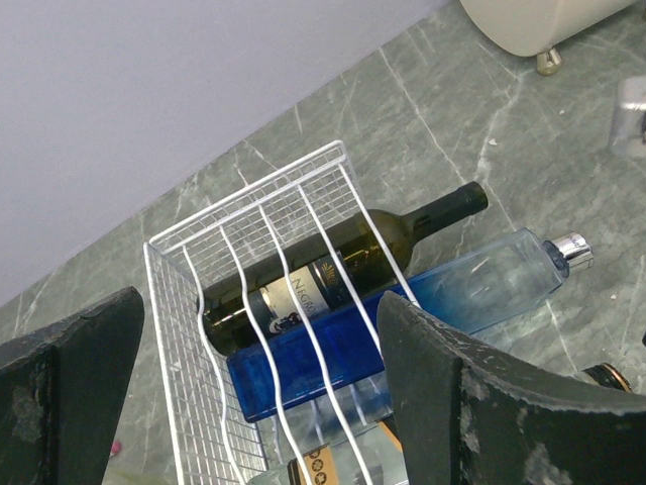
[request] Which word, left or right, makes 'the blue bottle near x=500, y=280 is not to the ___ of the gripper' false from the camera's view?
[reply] right
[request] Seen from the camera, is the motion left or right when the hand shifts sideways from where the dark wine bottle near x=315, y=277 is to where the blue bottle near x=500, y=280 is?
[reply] right
